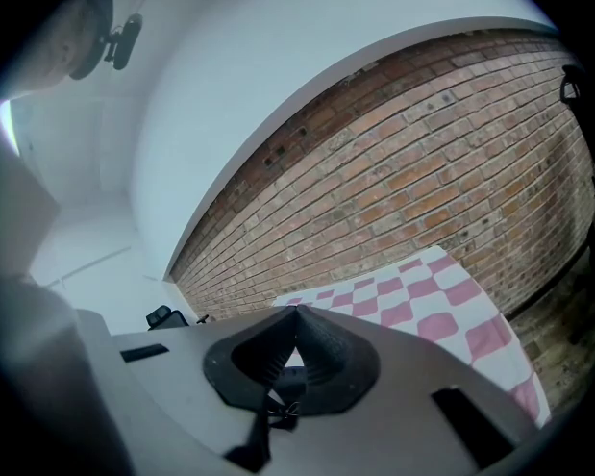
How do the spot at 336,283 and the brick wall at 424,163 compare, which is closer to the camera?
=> The brick wall at 424,163.
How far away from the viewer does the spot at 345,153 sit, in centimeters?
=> 45.5 cm.
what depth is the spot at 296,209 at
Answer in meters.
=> 0.602 m.
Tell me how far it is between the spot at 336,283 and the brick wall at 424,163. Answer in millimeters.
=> 581 mm.
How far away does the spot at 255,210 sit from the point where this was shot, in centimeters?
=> 69.3 cm.
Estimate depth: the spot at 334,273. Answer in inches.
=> 24.5 in.
